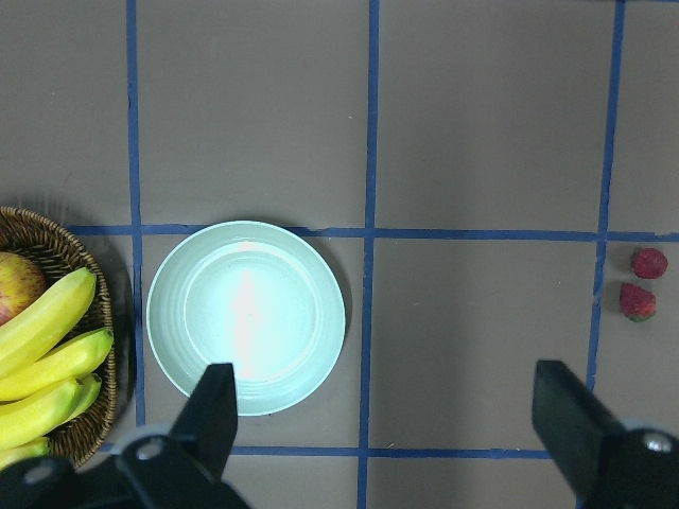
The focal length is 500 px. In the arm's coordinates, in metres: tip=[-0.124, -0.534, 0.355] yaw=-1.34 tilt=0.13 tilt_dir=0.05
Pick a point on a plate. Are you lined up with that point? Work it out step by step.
Plate: pixel (244, 296)
Where the gripper would land: (359, 262)
Error right in the image ≈ -0.120 m
Error up in the image ≈ -0.033 m
Image right, in the arm's axes = (cos(yaw), sin(yaw)) = (cos(-1.34), sin(-1.34)) = (0.229, -0.973)
Image up, in the arm's axes = (-sin(yaw), cos(yaw)) = (0.973, 0.229)
Move = error right × image right + error up × image up = -0.120 × (0.229, -0.973) + (-0.033) × (0.973, 0.229) = (-0.060, 0.109) m
Target = tip + move = (-0.124, -0.534) + (-0.060, 0.109) = (-0.184, -0.425) m
Distance to move = √((-0.060)² + 0.109²) = 0.124 m
Lined up (within 0.02 m)? 0.124 ≥ 0.02, so no
